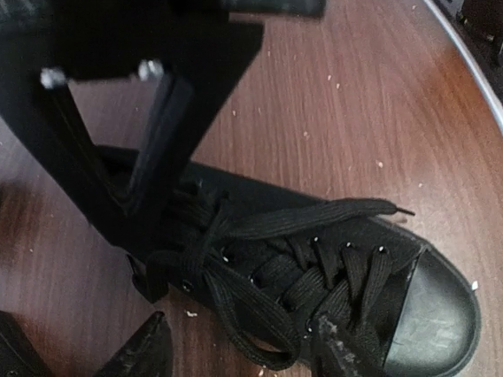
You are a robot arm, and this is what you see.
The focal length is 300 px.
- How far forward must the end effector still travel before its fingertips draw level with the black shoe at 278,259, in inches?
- 1.5 inches.
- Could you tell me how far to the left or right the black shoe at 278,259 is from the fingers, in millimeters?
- 17 millimeters to the right.
